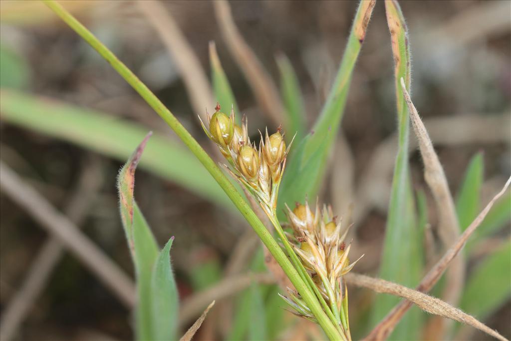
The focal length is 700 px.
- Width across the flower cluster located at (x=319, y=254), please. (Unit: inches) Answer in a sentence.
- The width across the flower cluster located at (x=319, y=254) works out to 0.2 in.
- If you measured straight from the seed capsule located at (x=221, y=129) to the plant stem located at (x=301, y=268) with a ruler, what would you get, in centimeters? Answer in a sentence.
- Measured point to point, the seed capsule located at (x=221, y=129) and the plant stem located at (x=301, y=268) are 1.5 cm apart.
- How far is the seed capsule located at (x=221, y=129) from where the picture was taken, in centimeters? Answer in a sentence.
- The range from the camera to the seed capsule located at (x=221, y=129) is 6.3 cm.
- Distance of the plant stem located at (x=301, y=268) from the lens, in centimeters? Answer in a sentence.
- In camera coordinates, the plant stem located at (x=301, y=268) has a depth of 6.4 cm.
